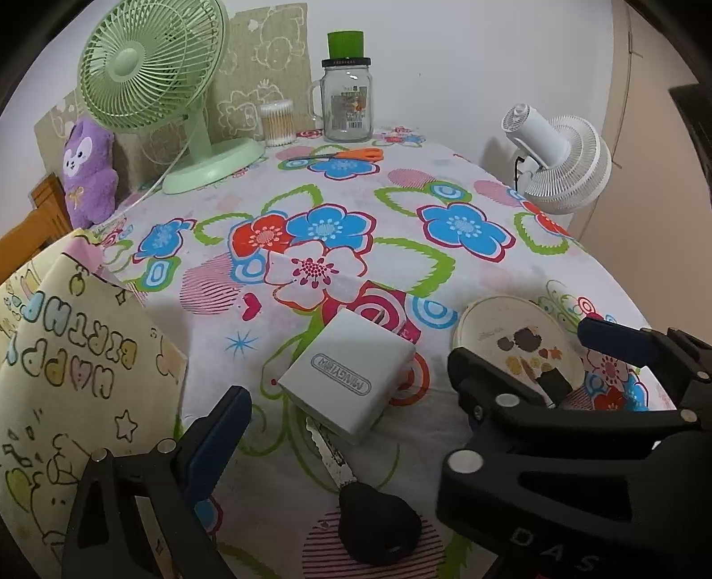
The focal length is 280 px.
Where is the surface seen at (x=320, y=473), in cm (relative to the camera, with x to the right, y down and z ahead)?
(-1.5, 7.6, 9.5)

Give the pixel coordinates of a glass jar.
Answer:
(347, 106)

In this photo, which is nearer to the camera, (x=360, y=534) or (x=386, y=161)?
(x=360, y=534)

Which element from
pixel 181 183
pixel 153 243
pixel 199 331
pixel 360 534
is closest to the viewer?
pixel 360 534

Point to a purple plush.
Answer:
[88,174]

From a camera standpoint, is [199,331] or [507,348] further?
[199,331]

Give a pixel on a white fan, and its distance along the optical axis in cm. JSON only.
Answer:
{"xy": [560, 160], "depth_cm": 44.9}

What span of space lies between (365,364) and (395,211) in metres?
0.160

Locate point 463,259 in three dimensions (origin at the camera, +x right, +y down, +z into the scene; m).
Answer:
(0.076, -0.022, 0.183)

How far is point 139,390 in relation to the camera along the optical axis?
0.274 feet

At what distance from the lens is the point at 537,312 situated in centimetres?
13.8

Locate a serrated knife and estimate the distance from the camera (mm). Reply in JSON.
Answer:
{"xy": [377, 522], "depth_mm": 76}

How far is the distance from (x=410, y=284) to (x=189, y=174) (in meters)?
0.344

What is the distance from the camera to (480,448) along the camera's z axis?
54 millimetres

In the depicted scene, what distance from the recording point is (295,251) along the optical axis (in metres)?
0.195

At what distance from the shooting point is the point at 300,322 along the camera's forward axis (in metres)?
0.150

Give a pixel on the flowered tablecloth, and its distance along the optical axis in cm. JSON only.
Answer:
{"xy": [445, 268], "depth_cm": 17.7}

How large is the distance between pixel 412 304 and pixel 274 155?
329mm

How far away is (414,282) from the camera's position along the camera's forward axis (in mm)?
169

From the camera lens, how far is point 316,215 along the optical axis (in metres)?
0.228

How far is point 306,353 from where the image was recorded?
10.9 centimetres

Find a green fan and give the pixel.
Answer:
(150, 66)

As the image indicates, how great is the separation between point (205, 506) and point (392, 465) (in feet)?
0.290
